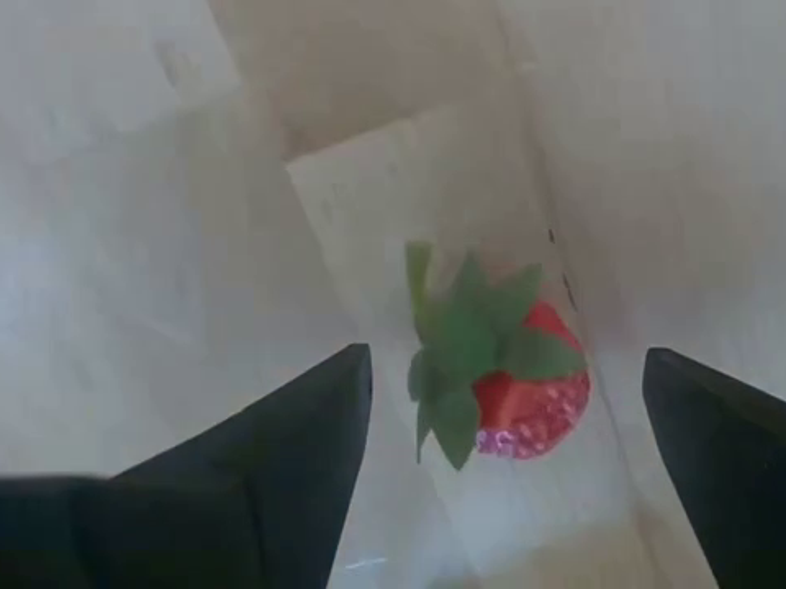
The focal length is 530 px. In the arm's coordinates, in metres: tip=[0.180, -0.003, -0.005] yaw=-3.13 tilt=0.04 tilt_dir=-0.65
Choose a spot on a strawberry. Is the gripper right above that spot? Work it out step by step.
Strawberry: at (503, 377)
Going straight down, the gripper lands at: (513, 386)
Gap right in the picture ≈ -0.003 m
Gap up in the picture ≈ 0.010 m
Picture right, in the arm's axes = (cos(yaw), sin(yaw)) = (cos(-3.13), sin(-3.13)) = (-1.000, -0.012)
Picture up, in the arm's axes = (-sin(yaw), cos(yaw)) = (0.012, -1.000)
Move = gap right × picture right + gap up × picture up = -0.003 × (-1.000, -0.012) + 0.010 × (0.012, -1.000) = (0.003, -0.010) m
New position = tip + move = (0.180, -0.003) + (0.003, -0.010) = (0.183, -0.013) m
Length of the move = √(0.003² + (-0.010)²) = 0.010 m
Lined up (within 0.02 m)? 0.010 < 0.02, so yes
